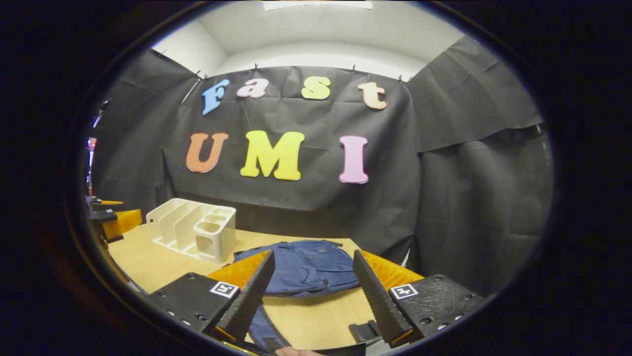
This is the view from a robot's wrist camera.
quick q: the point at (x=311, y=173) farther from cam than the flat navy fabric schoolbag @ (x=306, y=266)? Yes
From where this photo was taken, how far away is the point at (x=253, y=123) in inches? 34.2
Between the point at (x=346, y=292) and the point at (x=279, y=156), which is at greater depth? point at (x=279, y=156)
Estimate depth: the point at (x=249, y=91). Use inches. 34.5
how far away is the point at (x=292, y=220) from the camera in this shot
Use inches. 33.4
